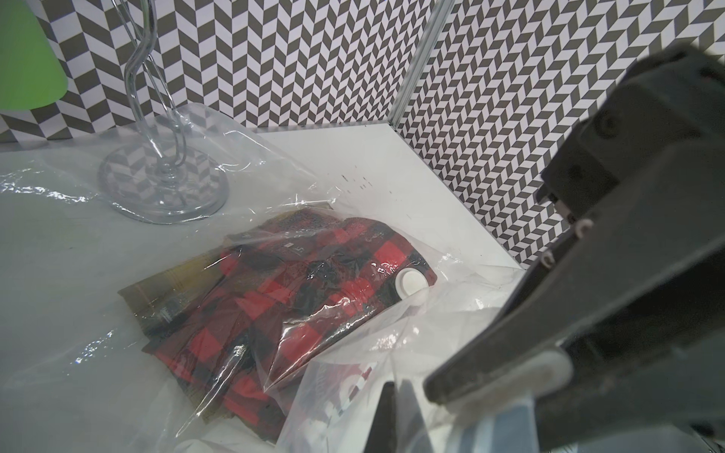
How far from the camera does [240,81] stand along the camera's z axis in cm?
47.9

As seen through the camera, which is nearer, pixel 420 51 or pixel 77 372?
pixel 77 372

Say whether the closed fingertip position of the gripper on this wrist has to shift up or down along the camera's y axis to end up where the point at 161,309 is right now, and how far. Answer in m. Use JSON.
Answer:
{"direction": "down", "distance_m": 0.032}

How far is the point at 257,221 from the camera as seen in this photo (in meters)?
0.42

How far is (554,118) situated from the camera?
0.59 meters

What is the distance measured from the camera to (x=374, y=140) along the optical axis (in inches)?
29.52

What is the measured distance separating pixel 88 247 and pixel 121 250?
30 millimetres

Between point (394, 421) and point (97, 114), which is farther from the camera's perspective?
point (97, 114)

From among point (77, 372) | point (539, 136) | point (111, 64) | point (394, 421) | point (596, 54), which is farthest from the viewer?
point (539, 136)

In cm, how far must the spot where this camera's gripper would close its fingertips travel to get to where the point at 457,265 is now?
52.0

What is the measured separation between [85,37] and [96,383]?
0.39m

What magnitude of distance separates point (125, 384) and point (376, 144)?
67.3 centimetres

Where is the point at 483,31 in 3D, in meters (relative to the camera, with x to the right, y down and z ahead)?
(0.266, -0.467, 0.621)

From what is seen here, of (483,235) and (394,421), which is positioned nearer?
(394,421)

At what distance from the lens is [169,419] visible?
0.26 metres

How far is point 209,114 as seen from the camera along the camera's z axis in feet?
1.59

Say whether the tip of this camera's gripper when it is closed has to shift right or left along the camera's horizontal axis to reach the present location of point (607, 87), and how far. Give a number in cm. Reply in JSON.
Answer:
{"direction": "right", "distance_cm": 47.2}

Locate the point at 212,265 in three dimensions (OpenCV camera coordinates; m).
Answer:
(-0.220, 0.040, 0.343)

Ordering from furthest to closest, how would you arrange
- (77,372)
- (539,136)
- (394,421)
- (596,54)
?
(539,136) → (596,54) → (77,372) → (394,421)

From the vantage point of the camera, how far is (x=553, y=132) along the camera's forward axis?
60.3cm

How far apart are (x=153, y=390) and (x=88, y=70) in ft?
1.32

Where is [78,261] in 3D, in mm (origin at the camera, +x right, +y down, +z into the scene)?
(-350, 29, 298)

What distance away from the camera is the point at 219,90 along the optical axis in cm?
46.6

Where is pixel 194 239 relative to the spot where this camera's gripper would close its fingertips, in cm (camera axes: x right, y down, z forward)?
(-25.8, -4.4, 26.7)

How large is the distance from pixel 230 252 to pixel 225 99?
0.30 meters

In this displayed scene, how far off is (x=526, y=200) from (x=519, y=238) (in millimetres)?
110

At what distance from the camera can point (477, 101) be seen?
2.251ft
